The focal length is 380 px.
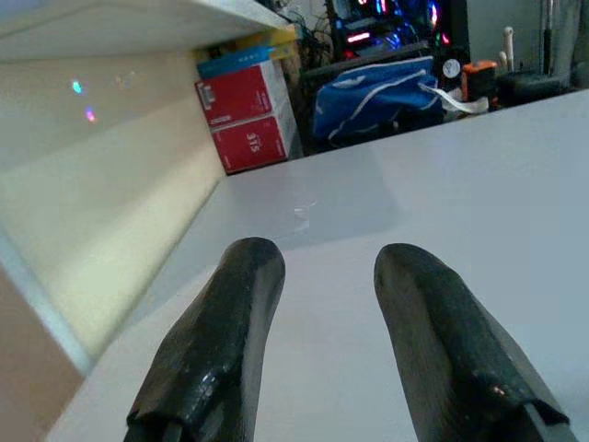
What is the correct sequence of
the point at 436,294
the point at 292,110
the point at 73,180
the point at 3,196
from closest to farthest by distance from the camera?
the point at 436,294 → the point at 3,196 → the point at 73,180 → the point at 292,110

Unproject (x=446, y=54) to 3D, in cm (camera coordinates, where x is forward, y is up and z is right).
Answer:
(105.8, 47.5, 41.8)

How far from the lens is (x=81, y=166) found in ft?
1.38

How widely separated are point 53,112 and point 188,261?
0.23m

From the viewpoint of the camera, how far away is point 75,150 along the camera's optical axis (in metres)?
0.42

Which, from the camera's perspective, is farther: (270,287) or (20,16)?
(20,16)

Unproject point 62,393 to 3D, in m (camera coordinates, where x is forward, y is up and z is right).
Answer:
(0.362, -0.167, -0.231)

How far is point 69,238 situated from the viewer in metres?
0.38

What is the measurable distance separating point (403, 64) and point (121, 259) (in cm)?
74.2

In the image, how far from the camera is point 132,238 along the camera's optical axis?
18.93 inches

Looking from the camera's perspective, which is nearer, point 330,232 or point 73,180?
point 73,180

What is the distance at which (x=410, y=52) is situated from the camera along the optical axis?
3.516ft

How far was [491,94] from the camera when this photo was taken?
2.769 feet

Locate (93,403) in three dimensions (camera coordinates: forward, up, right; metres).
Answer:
(0.312, -0.152, -0.172)

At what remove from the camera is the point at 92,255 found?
1.326 feet

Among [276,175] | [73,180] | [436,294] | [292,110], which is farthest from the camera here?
[292,110]

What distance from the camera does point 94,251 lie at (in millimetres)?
407

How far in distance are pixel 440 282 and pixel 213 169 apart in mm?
794

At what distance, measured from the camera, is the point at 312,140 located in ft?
3.16

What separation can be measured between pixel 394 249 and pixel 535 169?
0.48 metres

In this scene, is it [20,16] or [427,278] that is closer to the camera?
[427,278]

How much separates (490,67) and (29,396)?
97.4cm

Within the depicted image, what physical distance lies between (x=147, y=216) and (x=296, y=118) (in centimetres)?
75.4
